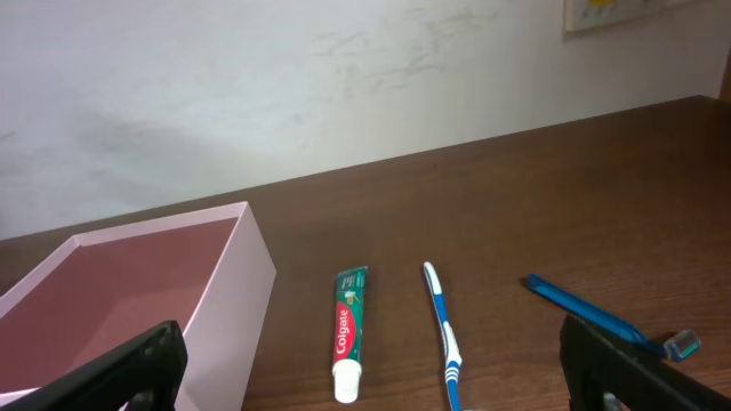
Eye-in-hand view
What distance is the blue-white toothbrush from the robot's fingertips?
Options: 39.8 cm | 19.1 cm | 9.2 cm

19.1 cm

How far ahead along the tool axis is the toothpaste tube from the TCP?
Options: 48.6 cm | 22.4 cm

22.4 cm

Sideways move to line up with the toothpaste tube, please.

left 1.2 cm

